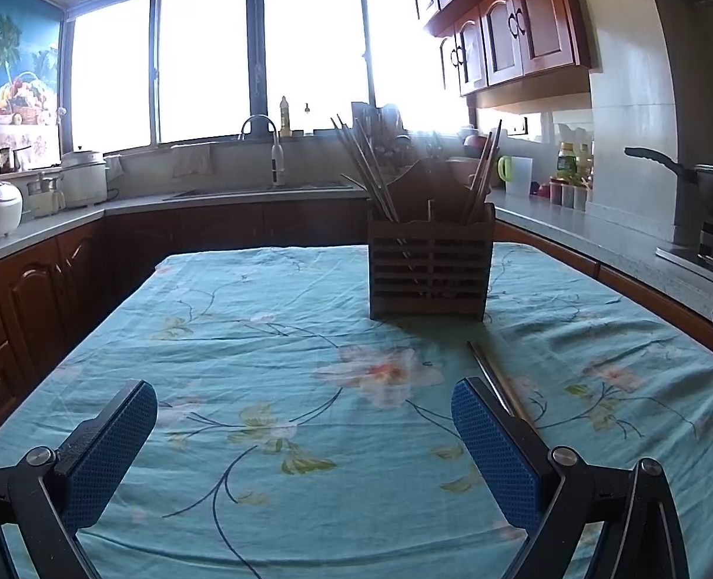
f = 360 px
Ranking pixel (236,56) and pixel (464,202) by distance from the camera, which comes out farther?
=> Pixel (236,56).
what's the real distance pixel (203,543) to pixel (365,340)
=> About 0.26 m.
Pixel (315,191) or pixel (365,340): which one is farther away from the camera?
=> Pixel (315,191).
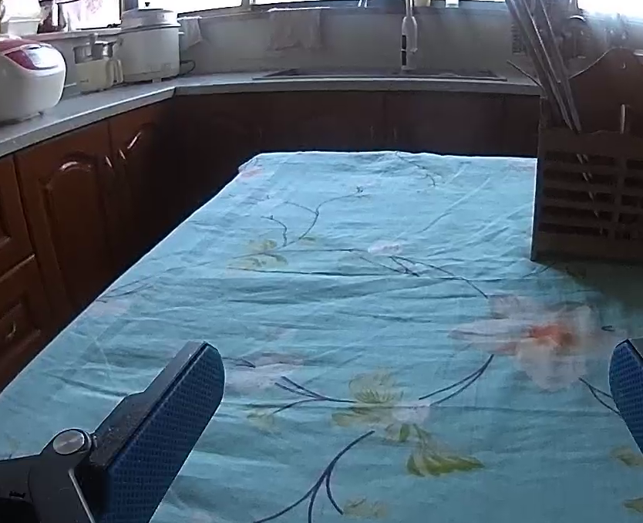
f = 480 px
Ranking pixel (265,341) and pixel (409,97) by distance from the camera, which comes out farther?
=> Pixel (409,97).
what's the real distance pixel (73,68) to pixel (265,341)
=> About 1.76 m.
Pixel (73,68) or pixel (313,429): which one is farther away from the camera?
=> Pixel (73,68).
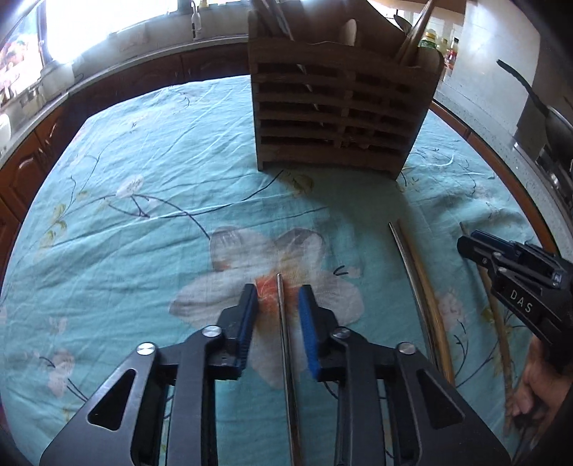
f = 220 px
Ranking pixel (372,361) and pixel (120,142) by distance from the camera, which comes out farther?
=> Pixel (120,142).
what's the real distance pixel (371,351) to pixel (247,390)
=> About 0.07 m.
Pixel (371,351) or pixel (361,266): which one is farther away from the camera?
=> Pixel (361,266).
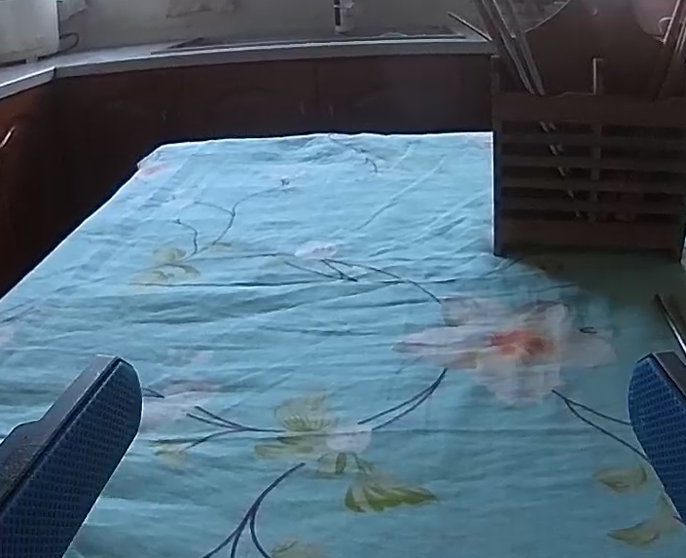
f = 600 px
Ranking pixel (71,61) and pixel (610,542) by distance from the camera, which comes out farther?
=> Pixel (71,61).
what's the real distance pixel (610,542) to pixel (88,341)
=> About 0.29 m.
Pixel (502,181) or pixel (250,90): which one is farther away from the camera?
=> Pixel (250,90).
